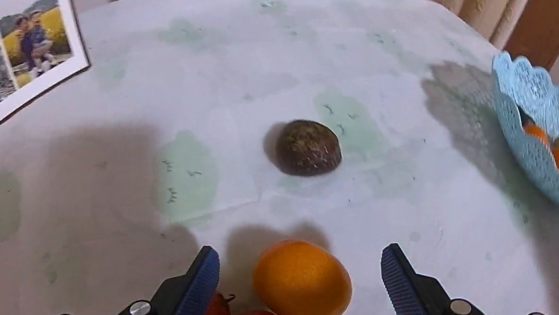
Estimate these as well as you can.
the depth at the tablecloth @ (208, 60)? Give it in inches.
9.4 inches
Any idea how wide the dark brown round fruit is? Give it in inches.
1.6 inches
Between the orange and the dark brown round fruit, which is further from where the shot was taken?
the dark brown round fruit
